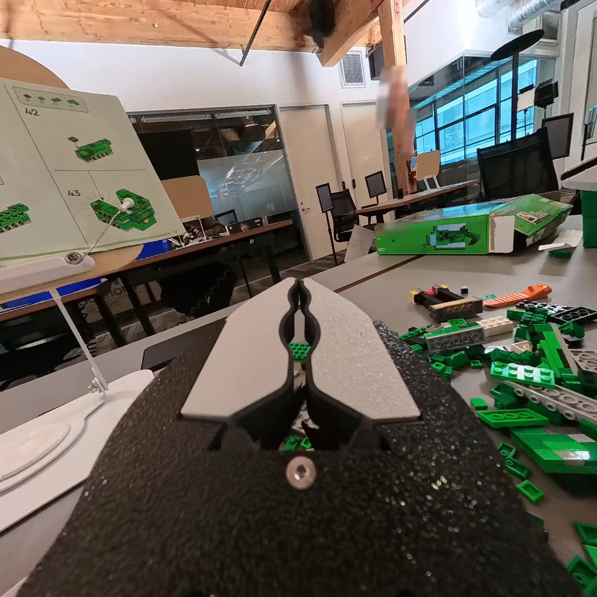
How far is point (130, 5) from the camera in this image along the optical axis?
8.937ft

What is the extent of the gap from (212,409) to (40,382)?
1.776 ft

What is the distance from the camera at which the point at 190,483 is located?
0.157 feet

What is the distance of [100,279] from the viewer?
1.481 meters

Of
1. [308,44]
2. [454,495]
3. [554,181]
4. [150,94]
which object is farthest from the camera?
[308,44]

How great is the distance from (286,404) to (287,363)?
1.2cm

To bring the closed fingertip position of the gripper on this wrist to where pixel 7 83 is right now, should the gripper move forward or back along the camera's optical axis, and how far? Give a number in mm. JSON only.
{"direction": "forward", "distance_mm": 93}

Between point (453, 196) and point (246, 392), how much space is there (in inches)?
129.79

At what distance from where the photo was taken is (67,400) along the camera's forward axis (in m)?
0.332

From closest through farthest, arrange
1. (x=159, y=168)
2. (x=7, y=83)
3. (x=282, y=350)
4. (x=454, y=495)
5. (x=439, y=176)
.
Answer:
(x=454, y=495) → (x=282, y=350) → (x=7, y=83) → (x=159, y=168) → (x=439, y=176)

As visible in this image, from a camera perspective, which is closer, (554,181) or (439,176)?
(554,181)

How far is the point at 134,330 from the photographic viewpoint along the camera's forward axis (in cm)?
305.1

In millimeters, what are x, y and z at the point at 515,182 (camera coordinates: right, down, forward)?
(1512, -810, 1746)

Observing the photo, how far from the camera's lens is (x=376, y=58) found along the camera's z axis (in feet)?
13.895

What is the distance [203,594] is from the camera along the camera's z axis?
37 millimetres

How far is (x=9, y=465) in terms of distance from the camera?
0.720ft

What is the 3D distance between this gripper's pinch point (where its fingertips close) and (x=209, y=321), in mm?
402

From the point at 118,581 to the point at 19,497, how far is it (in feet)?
0.886

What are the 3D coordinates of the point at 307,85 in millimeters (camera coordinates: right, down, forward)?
(133, -3320, 3908)

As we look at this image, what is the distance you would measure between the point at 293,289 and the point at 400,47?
171.45 inches

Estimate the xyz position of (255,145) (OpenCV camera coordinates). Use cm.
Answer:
(-65.0, -229.1, 375.5)

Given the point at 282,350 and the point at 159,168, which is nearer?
the point at 282,350

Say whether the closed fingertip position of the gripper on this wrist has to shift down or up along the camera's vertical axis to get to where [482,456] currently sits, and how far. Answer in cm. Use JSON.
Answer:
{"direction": "down", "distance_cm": 4.5}

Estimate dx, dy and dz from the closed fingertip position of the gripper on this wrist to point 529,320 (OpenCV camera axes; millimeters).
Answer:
(207, 29, 81)

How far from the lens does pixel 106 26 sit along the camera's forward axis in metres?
2.670

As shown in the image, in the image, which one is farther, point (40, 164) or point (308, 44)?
point (308, 44)

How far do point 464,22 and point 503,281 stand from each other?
209.58 inches
